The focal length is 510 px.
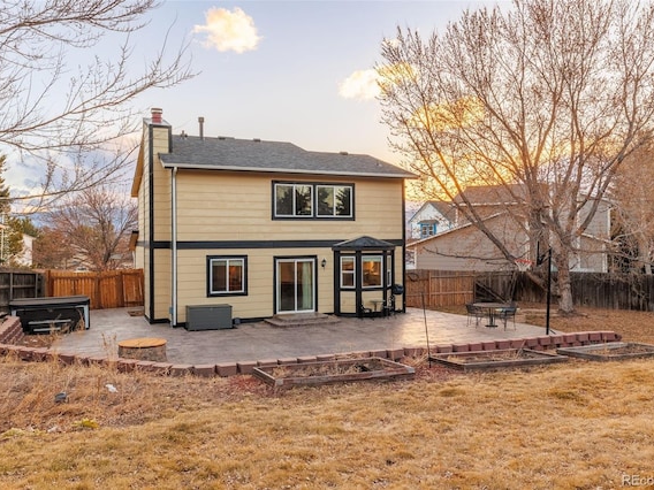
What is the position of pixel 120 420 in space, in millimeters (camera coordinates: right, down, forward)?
(-2408, 2046, 5935)

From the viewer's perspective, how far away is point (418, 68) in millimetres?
16384

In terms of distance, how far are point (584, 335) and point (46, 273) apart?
54.6 feet

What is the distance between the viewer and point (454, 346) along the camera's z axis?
1053 centimetres

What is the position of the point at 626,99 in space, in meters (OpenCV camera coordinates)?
(9.21, -4.47, 15.60)

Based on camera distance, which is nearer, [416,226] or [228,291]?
[228,291]

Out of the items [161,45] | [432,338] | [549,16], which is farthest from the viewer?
[549,16]

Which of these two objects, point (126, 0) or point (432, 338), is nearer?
point (126, 0)

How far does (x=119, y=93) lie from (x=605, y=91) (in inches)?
606

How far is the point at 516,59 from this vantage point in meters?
15.7

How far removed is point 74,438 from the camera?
5170 millimetres

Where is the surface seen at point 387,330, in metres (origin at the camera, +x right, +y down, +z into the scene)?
(1.60, 2.27, 13.49)

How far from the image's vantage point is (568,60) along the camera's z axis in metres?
15.1

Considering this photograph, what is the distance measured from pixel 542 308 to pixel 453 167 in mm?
6643

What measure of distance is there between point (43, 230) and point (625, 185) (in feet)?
114

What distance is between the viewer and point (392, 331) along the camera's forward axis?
1328cm

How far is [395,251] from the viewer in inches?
680

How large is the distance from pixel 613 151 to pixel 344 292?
394 inches

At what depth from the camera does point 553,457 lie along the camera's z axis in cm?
466

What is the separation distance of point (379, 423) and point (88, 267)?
3044 cm

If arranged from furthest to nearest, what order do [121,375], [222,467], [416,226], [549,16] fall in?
[416,226] → [549,16] → [121,375] → [222,467]

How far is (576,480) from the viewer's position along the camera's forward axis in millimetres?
4148

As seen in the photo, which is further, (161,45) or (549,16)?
(549,16)
